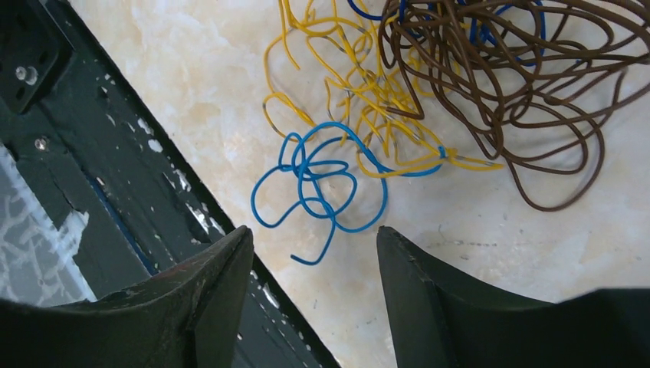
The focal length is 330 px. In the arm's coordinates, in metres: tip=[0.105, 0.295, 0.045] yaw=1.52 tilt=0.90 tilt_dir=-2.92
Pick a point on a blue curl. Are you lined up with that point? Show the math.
Blue curl: pixel (318, 180)
Going straight down, the gripper lands at: (338, 222)
Gap right in the image ≈ -0.011 m
Gap up in the image ≈ 0.023 m
Image right, in the arm's axes = (cos(yaw), sin(yaw)) = (cos(1.52), sin(1.52)) = (0.051, 0.999)
Image up, in the arm's axes = (-sin(yaw), cos(yaw)) = (-0.999, 0.051)
Move = gap right × image right + gap up × image up = -0.011 × (0.051, 0.999) + 0.023 × (-0.999, 0.051) = (-0.024, -0.010) m
New position = tip + move = (0.105, 0.295) + (-0.024, -0.010) = (0.081, 0.285) m
Distance to move = √((-0.024)² + (-0.010)²) = 0.026 m
Lined up (within 0.02 m)? 0.026 ≥ 0.02, so no
